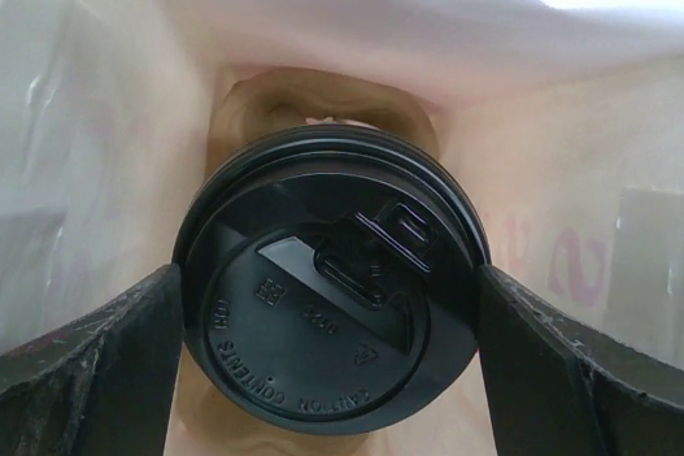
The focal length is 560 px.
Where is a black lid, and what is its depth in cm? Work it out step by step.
Position in the image: (330, 243)
Endpoints: (307, 431), (350, 126)
Span in the image = √((350 - 307)² + (431 - 126)²) = 308 px
Physical span ≈ 8.2 cm
Distance from the camera = focal length × physical span / span in the image = 560 × 8.2 / 308 = 14.9 cm
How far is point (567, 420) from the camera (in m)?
0.087
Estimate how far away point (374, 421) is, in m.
0.149
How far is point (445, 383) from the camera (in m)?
0.144
